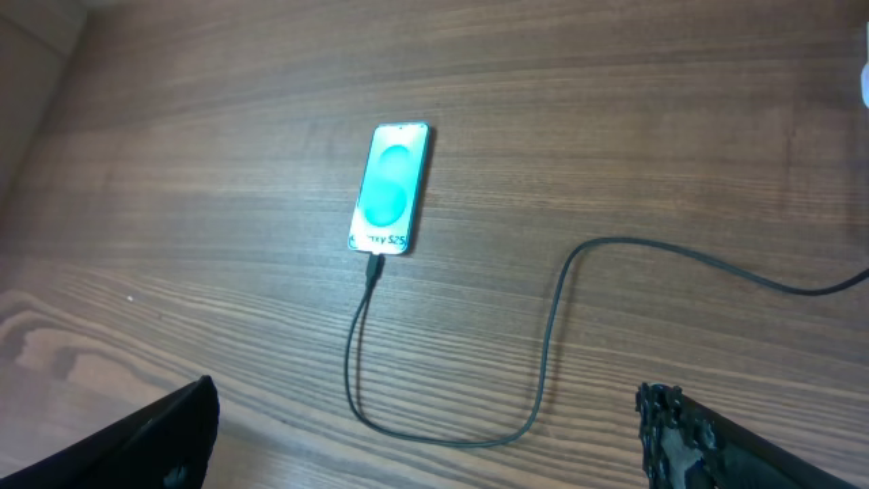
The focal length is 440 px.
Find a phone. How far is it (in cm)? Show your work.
Location: (382, 226)
Edge pixels: (376, 252), (401, 123)
Size in the image = sqrt((401 - 376)^2 + (252 - 123)^2) = 131 px
Real size: about 14.7 cm
Distance = focal length * real size / size in the image = 440 * 14.7 / 131 = 49.4 cm
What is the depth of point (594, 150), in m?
0.41
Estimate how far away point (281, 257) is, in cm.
50.2
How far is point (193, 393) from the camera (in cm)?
8.6
